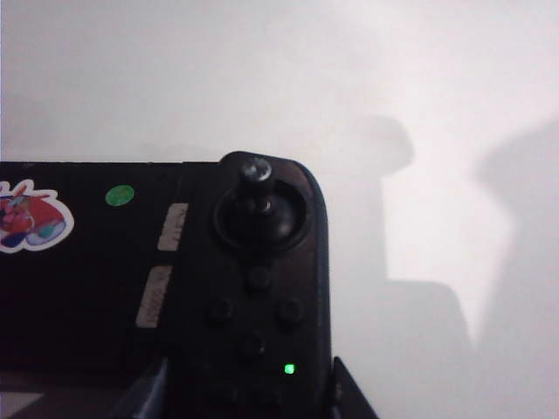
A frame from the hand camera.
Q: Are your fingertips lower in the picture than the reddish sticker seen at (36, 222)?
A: Yes.
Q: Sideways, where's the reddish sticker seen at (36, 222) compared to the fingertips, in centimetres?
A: Just about 7.8 cm left.
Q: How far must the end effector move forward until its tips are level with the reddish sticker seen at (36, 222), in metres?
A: Still 0.051 m.
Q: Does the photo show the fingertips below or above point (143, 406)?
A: The fingertips appear above point (143, 406) in the photo.
